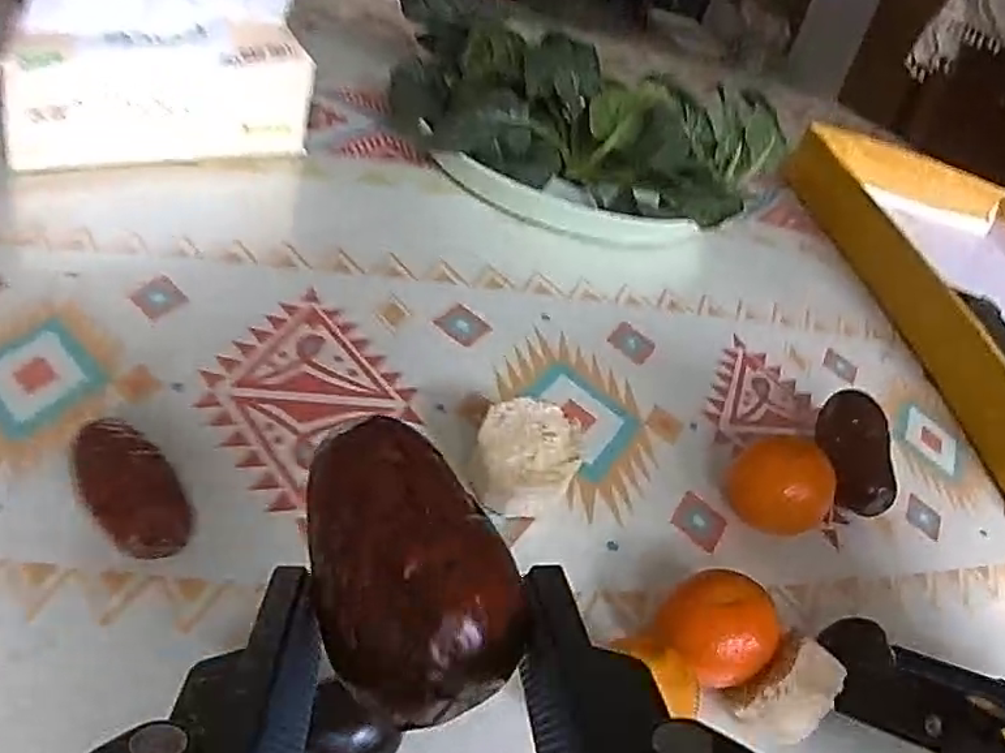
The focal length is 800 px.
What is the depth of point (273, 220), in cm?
33.3
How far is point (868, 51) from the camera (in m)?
2.372
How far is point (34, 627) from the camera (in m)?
0.184
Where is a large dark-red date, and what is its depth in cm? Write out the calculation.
Location: (411, 579)
Opposite edges: (310, 592), (507, 547)
Size in pixels = √((507 - 310)² + (592 - 547)²) = 202 px
Physical size ≈ 2.8 cm
Depth = focal length · physical size / size in pixels = 800 · 2.8 / 202 = 11.1 cm
